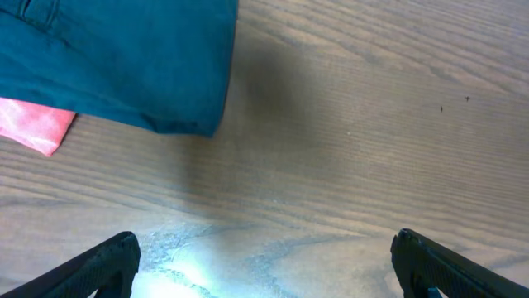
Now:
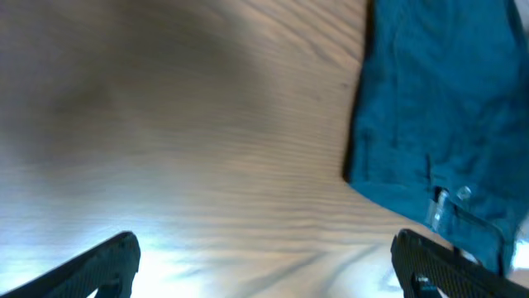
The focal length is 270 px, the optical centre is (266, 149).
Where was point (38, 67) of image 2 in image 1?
[263, 95]
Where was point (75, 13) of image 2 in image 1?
[280, 65]
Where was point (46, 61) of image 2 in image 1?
[267, 92]
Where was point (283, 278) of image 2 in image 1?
hidden
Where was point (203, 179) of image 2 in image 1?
[354, 167]
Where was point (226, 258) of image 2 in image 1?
[373, 231]
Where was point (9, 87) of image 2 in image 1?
[251, 106]
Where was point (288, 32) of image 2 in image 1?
[411, 61]
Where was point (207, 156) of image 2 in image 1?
[356, 150]
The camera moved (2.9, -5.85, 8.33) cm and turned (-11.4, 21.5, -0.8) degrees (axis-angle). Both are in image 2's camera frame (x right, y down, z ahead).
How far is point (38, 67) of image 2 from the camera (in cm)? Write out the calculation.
Same point in image 1: (263, 95)
Lens distortion: small
Without the rotation = (263, 95) rotated by (11.4, -21.5, 0.8) degrees = (153, 27)
Shift in x = 153 - 38 = 115 px
Pixels from centre = 153 - 266 = -113 px
Depth = (focal length * move right - pixels from centre * move ahead) / shift = (270 * 2.9 - (-113) * 8.33) / 115 = (783 - (-941.29)) / 115 = 1724.29 / 115 = 15.0 cm
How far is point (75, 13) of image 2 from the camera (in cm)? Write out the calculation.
Same point in image 1: (280, 65)
Lens distortion: small
Without the rotation = (280, 65) rotated by (11.4, -21.5, 0.8) degrees = (173, -7)
Shift in x = 173 - 75 = 98 px
Pixels from centre = 173 - 266 = -93 px
Depth = (focal length * move right - pixels from centre * move ahead) / shift = (270 * 2.9 - (-93) * 8.33) / 98 = (783 - (-774.69)) / 98 = 1557.69 / 98 = 15.9 cm
